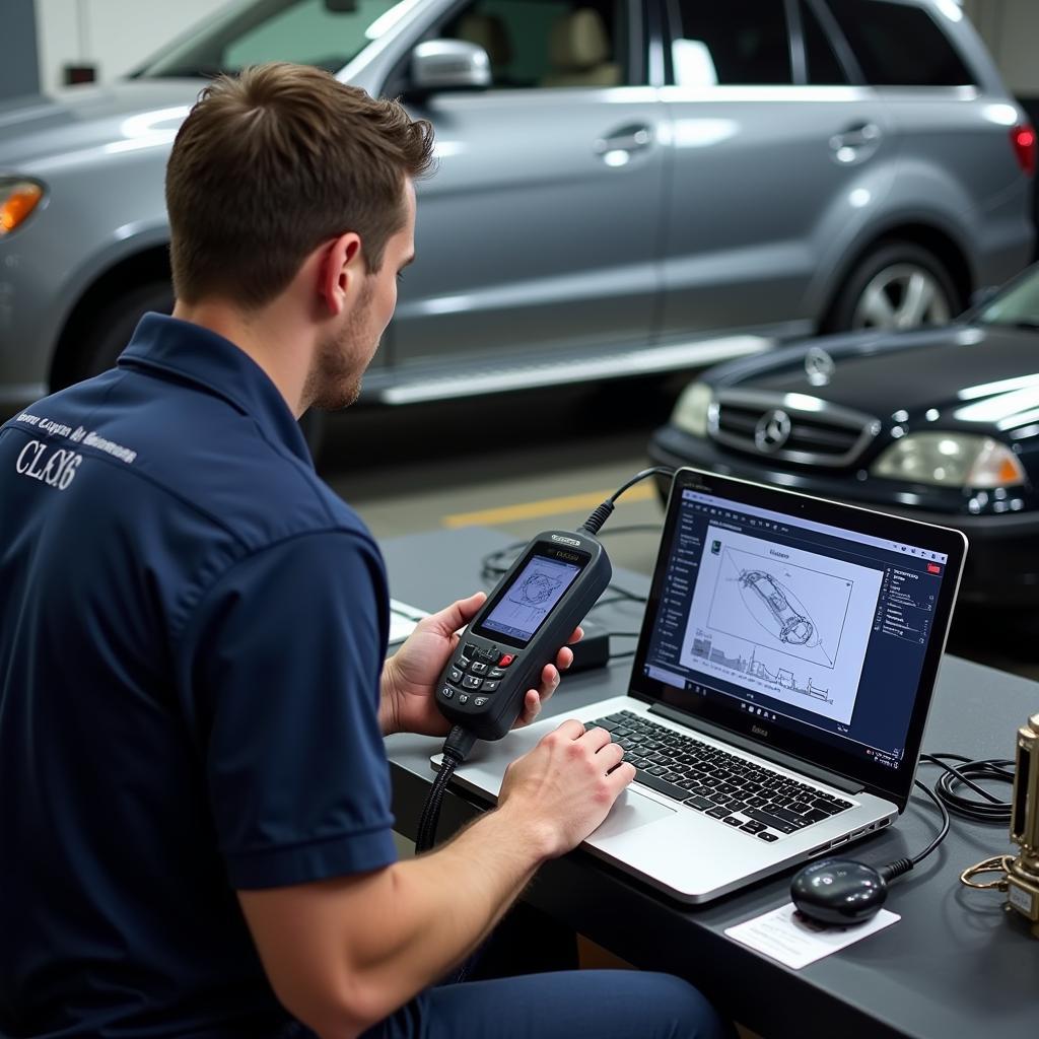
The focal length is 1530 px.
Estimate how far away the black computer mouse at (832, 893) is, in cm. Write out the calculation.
Edges: (790, 893), (887, 893)
True size ≈ 8.8 cm
Size in the image = 887 - 790 = 97 px
Distance from the camera = focal length × true size / size in the image = 1530 × 8.8 / 97 = 138.8 cm
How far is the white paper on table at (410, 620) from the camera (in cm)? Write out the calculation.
Edges: (392, 599), (392, 647)
True size ≈ 7.2 cm
Size in the image = 647 - 599 = 48 px
Distance from the camera = focal length × true size / size in the image = 1530 × 7.2 / 48 = 229.5 cm
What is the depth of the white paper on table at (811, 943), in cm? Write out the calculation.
Edges: (724, 932), (900, 918)
True size ≈ 16.0 cm
Size in the image = √((900 - 724)² + (932 - 918)²) = 177 px
Distance from the camera = focal length × true size / size in the image = 1530 × 16.0 / 177 = 138.3 cm
